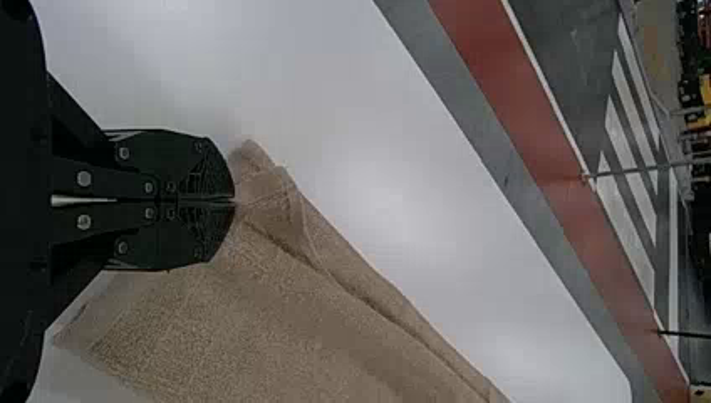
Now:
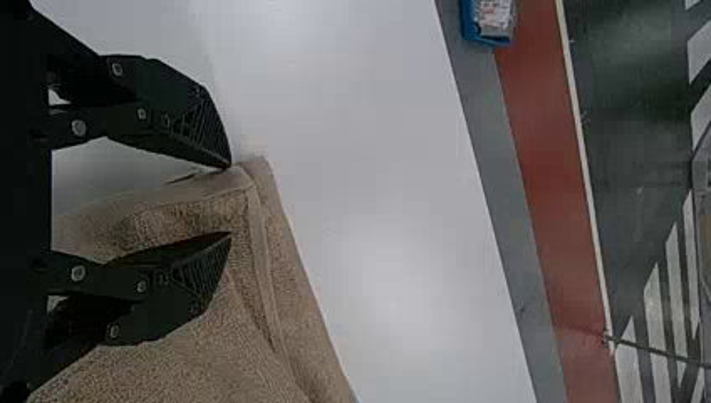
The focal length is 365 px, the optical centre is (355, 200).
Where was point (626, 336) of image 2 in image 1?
[601, 169]
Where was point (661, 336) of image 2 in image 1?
[630, 157]
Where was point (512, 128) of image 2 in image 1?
[438, 18]
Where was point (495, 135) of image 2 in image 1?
[425, 31]
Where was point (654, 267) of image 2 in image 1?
[608, 99]
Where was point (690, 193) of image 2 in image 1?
[620, 18]
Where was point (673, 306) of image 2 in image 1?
[633, 127]
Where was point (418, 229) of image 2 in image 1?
[383, 127]
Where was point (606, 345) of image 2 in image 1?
[587, 183]
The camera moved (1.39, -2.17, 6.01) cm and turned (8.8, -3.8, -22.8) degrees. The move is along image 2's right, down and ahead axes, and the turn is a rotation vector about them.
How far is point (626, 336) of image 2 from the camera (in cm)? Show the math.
Same point in image 1: (601, 169)
Lens distortion: small
With the camera's turn undone = (601, 169) rotated by (-8.8, 3.8, 22.8) degrees = (624, 333)
Shift in y = 333 - 336 = -3 px, too small to triangulate
Depth by eye ≈ 336.0 cm
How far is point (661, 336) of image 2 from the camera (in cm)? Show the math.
Same point in image 1: (630, 157)
Lens distortion: small
With the camera's turn undone = (630, 157) rotated by (-8.8, 3.8, 22.8) degrees = (658, 334)
Shift in x = 658 - 661 = -3 px, too small to triangulate
Depth by eye ≈ 415.3 cm
